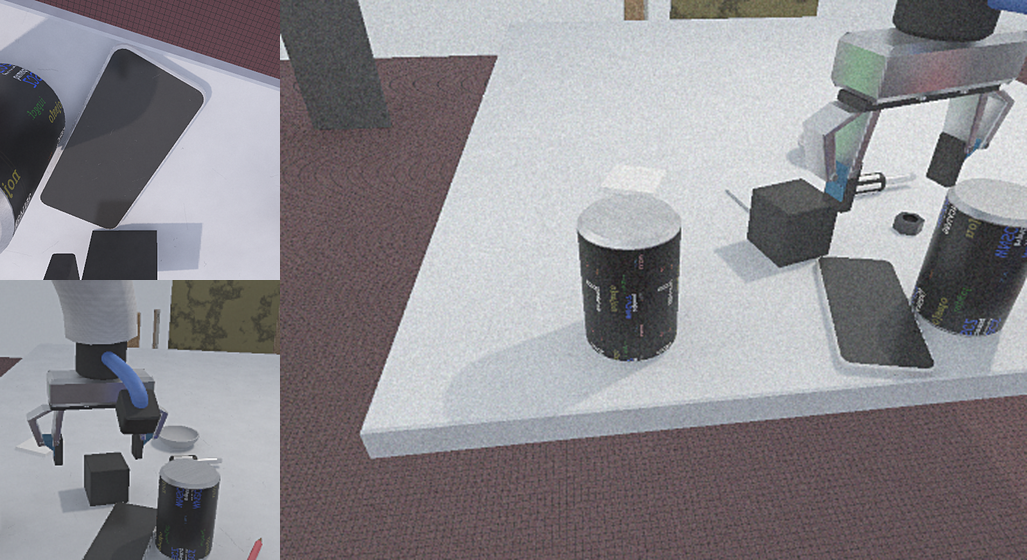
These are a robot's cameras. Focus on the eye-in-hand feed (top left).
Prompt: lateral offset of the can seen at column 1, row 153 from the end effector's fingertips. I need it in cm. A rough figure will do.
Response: My estimate is 8 centimeters left.

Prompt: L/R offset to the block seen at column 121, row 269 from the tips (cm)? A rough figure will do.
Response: From here, 4 centimeters left.

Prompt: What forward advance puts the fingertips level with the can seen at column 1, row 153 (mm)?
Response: That'd be 43 millimeters.

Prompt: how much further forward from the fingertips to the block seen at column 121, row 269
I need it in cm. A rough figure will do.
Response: 9 centimeters along the approach axis.

